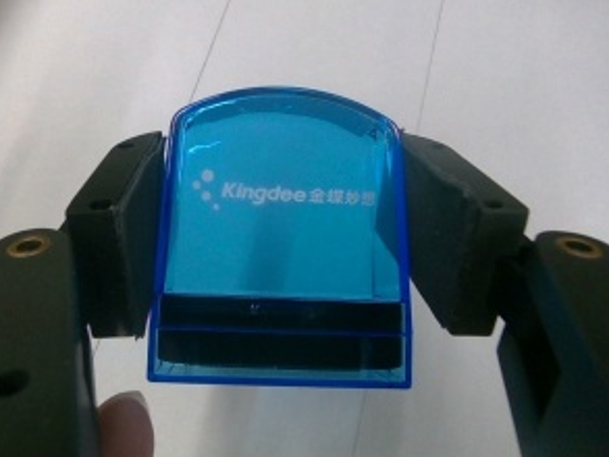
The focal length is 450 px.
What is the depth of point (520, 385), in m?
0.07
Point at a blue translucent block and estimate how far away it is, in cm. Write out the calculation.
Location: (281, 302)
Endpoints: (279, 382), (288, 87)
Size in pixels = sqrt((288 - 279)^2 + (382 - 87)^2) = 295 px
Physical size: about 6.4 cm
Distance from the camera = focal length * physical size / size in pixels = 450 * 6.4 / 295 = 9.8 cm
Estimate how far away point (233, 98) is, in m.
0.10
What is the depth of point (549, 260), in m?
0.07
